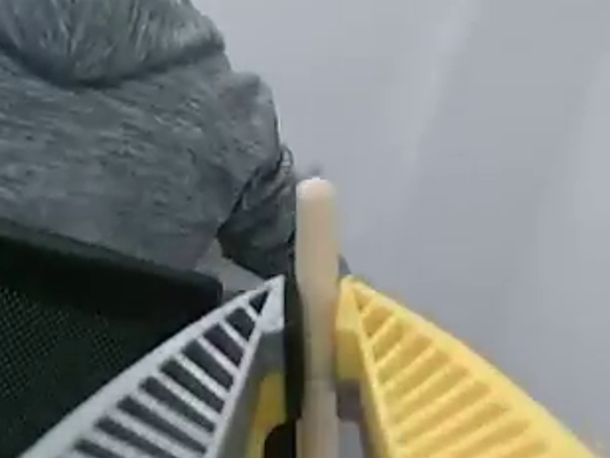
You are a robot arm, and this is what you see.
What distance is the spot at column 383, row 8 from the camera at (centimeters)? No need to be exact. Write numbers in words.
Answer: one hundred fifty-two centimetres
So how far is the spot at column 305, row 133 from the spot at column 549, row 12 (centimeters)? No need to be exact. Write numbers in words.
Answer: forty-six centimetres
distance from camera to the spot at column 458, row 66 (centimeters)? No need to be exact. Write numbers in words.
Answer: one hundred forty-five centimetres
